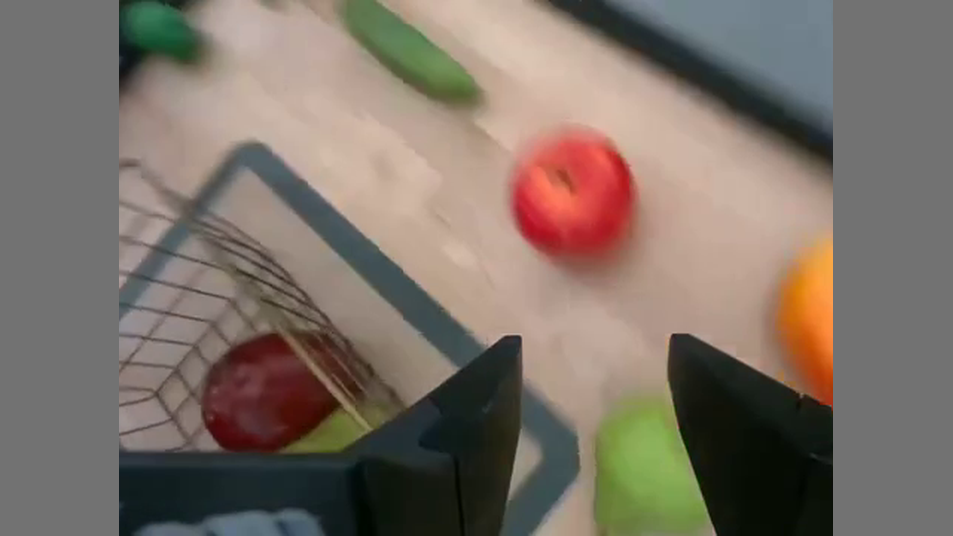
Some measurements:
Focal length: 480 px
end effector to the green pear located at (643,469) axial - 10 cm.
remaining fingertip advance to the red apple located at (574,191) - 18 cm.
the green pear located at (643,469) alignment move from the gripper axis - 4 cm right, 12 cm down.
